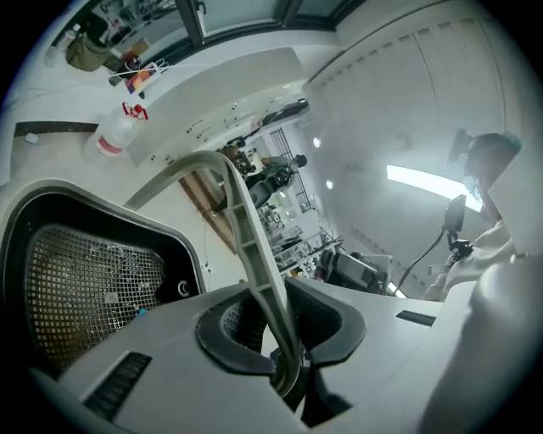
### In the actual world, pixel (195, 127) is how far from pixel (221, 198)?
136.7 cm

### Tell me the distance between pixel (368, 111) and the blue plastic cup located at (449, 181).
no blue plastic cup in this image

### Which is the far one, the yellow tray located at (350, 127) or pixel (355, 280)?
can't see any yellow tray

### What depth would a depth sensor at the camera report for pixel (245, 225)?
9.2 cm

